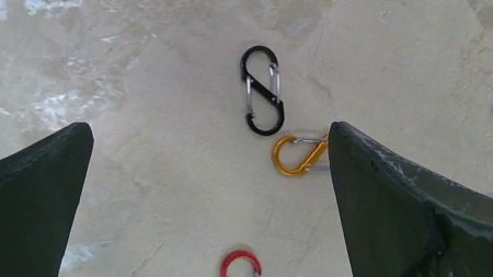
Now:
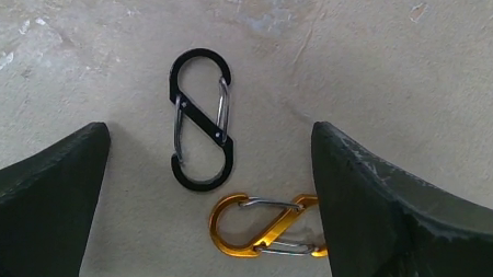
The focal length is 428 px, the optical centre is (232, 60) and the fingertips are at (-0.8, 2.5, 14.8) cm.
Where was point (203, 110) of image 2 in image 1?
[263, 84]
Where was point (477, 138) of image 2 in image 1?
[427, 92]
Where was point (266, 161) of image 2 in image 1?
[303, 114]
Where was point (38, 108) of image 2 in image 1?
[157, 91]
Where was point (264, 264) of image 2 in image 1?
[308, 181]
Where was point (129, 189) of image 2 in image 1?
[220, 139]
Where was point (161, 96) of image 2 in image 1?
[235, 78]
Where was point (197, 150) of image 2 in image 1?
[262, 110]
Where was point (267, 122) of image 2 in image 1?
[301, 90]
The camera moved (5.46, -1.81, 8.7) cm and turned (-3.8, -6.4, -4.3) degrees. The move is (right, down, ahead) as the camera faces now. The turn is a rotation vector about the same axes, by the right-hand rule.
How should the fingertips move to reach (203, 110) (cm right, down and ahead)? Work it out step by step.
Same point in image 1: (263, 84)
Lens distortion: small
Corrected for the turn = (263, 84) rotated by (3.8, 6.4, 4.3) degrees = (311, 60)
Disparity in x = 311 - 203 = 108 px
Pixels from centre = 311 - 232 = 79 px
Depth = (focal length · move right - pixels from centre · move ahead) / disparity = (428 · 5.46 - 79 · 8.7) / 108 = (2336.88 - 687.3) / 108 = 1649.58 / 108 = 15.3 cm
Right of the camera = (x - centre x) · depth / focal length = (203 - 232) · 15.3 / 428 = -1.0 cm
Down from the camera = (y - centre y) · depth / focal length = (110 - 60) · 15.3 / 428 = 1.8 cm
From the fingertips = (right, down, depth) - fingertips = (-1.0, 1.8, 15.3) - (-0.8, 2.5, 14.8) = (-0.2, -0.7, 0.5) cm
Would the fingertips close on that exact spot? maybe
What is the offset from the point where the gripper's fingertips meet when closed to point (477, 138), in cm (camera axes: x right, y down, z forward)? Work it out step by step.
Same point in image 1: (427, 92)
Lens distortion: small
Corrected for the turn = (427, 92) rotated by (3.8, 6.4, 4.3) degrees = (485, 82)
Disparity in y = 82 - 138 = -56 px
Pixels from centre = 82 - 60 = 22 px
Depth = (focal length · move down - pixels from centre · move ahead) / disparity = (428 · (-1.81) - 22 · 8.7) / (-56) = (-774.68 - 191.4) / (-56) = -966.08 / (-56) = 17.3 cm
Right of the camera ≈ 10.1 cm
Down from the camera ≈ 3.2 cm
From the fingertips = (right, down, depth) - fingertips = (10.1, 3.2, 17.3) - (-0.8, 2.5, 14.8) = (10.9, 0.7, 2.5) cm
Would the fingertips close on that exact spot? no
